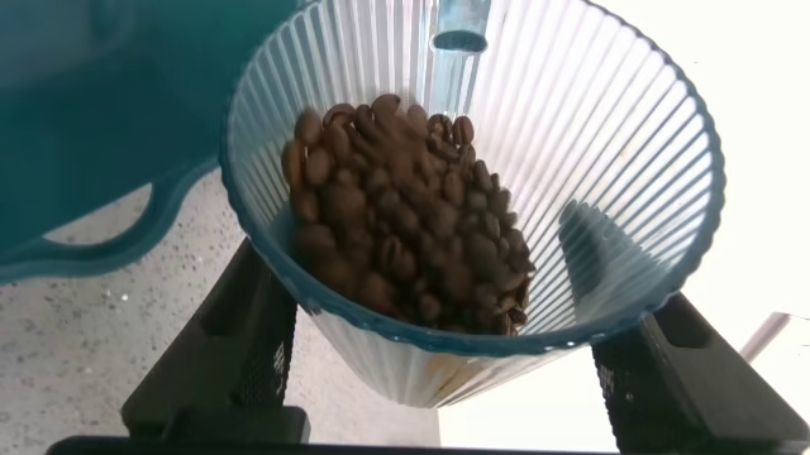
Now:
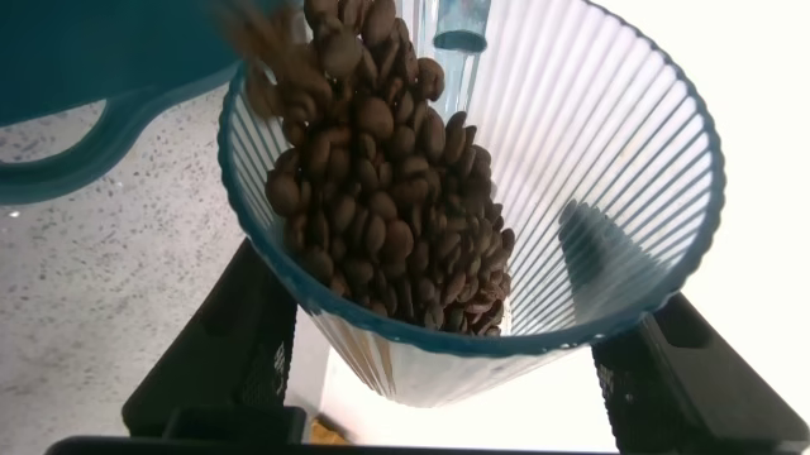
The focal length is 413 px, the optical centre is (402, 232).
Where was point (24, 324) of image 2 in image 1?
hidden
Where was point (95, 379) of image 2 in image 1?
hidden
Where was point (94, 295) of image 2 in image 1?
hidden
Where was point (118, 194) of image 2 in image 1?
[200, 269]
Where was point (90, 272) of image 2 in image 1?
hidden
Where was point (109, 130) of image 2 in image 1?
[160, 204]
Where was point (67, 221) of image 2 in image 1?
[165, 297]
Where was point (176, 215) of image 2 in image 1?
hidden
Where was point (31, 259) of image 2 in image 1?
[143, 334]
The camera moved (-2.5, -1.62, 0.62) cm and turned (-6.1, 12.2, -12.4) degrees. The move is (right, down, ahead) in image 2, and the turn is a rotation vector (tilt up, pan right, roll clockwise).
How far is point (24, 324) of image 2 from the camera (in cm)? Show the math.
In image 1: hidden, so can't triangulate
Depth: about 21.1 cm
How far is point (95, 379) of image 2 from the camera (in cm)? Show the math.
In image 1: hidden, so can't triangulate
Depth: about 27.9 cm
